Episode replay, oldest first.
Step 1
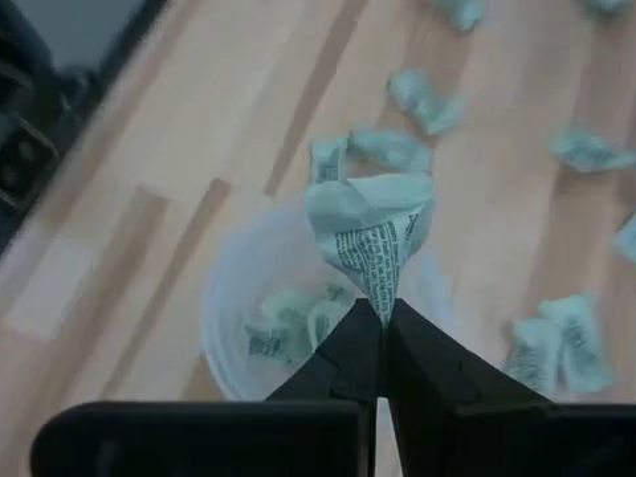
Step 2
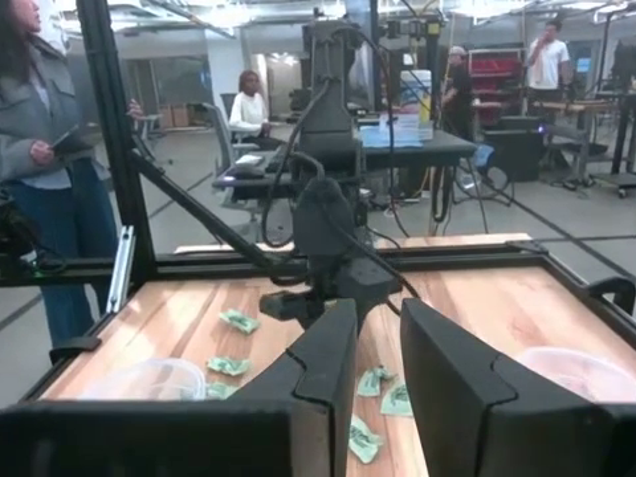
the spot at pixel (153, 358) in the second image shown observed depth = 22.8 inches
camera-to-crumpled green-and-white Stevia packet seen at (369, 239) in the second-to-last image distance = 4.1 inches
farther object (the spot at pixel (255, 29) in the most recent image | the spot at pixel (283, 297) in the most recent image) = the spot at pixel (255, 29) in the most recent image
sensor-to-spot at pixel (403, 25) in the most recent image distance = 64.5 inches
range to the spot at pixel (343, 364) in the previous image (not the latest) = 2.8 inches
